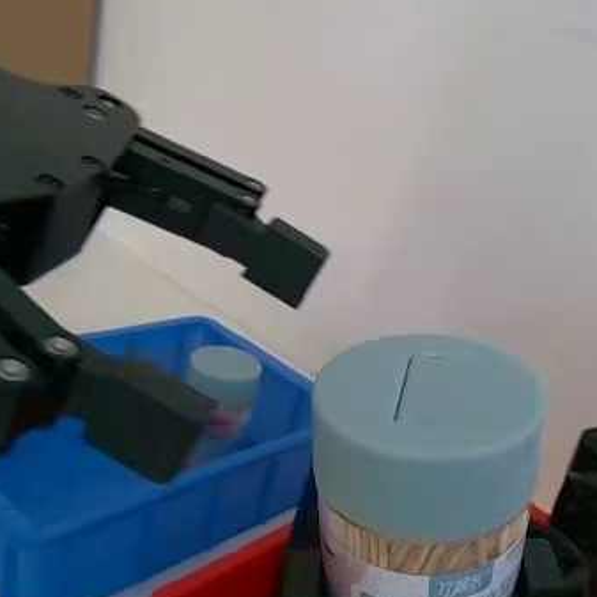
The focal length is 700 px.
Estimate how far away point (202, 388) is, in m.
0.47
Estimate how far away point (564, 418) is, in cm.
53.1
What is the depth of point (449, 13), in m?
0.53
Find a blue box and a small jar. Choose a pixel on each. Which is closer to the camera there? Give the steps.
Blue box: pixel (59, 527), depth ~ 32.4 cm
Small jar: pixel (426, 420), depth ~ 12.8 cm
Comparison: 12.8 < 32.4
Closer to the camera: small jar
